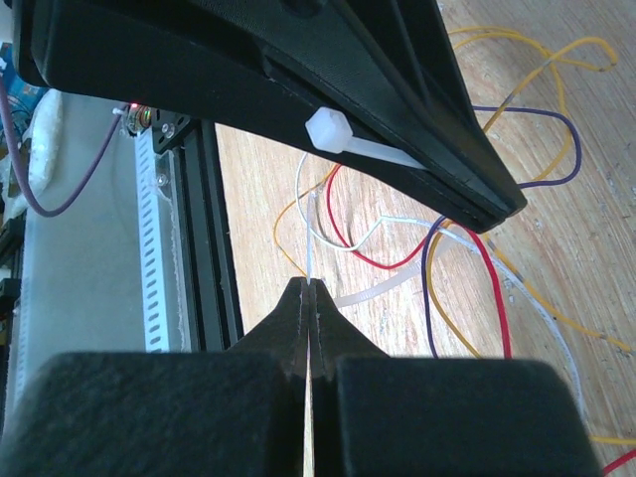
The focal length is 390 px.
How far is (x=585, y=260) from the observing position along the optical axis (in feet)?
0.541

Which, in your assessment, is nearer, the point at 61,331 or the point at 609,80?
the point at 609,80

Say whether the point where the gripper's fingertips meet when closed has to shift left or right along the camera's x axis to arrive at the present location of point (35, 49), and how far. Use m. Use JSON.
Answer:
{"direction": "left", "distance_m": 0.054}

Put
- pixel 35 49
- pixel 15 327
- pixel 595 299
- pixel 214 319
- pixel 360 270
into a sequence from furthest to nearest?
pixel 15 327 > pixel 214 319 > pixel 360 270 > pixel 595 299 > pixel 35 49

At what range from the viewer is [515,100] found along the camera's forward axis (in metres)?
0.195

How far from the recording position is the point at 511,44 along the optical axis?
0.660ft

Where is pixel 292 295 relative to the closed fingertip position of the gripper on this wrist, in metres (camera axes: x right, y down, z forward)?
(-0.003, -0.001, -0.028)

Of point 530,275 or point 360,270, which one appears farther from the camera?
point 360,270

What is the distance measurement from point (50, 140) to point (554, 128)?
69.7 centimetres

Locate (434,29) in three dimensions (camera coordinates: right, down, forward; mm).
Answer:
(35, -65, 118)

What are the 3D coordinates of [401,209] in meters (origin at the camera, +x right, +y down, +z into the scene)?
(0.047, -0.018, 0.225)

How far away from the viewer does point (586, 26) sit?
0.180 metres

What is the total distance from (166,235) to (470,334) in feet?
0.963

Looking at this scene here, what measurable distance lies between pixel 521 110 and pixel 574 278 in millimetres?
86

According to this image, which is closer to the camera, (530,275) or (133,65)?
(133,65)

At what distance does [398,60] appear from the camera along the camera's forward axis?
0.342 feet

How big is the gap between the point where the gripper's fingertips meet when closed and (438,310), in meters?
0.086

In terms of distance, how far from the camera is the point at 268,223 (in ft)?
0.963

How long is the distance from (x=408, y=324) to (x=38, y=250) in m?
0.632

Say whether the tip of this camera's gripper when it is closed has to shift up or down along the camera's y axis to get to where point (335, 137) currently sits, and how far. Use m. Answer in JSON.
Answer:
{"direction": "up", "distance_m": 0.043}

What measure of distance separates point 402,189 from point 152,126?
0.386 metres

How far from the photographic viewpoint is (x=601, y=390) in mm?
154

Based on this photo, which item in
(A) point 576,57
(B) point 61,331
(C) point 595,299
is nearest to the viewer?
(C) point 595,299

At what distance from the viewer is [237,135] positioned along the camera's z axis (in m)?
0.336

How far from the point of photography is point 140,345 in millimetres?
369

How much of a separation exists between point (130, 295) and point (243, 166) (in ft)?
0.631

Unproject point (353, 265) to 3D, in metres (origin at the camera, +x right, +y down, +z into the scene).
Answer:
(0.020, 0.015, 0.239)
